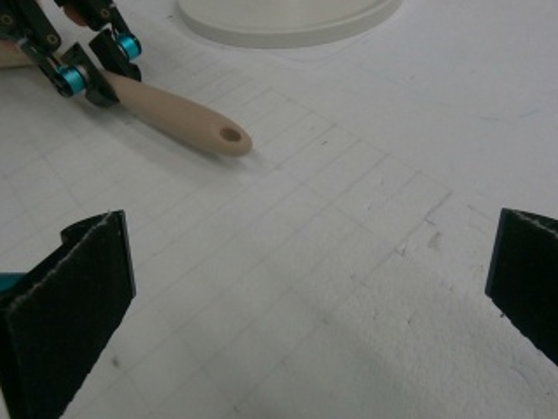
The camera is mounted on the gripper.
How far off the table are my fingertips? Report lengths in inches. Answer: 2.2 inches
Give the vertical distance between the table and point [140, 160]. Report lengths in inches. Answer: 0.0 inches
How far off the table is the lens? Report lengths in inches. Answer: 5.8 inches
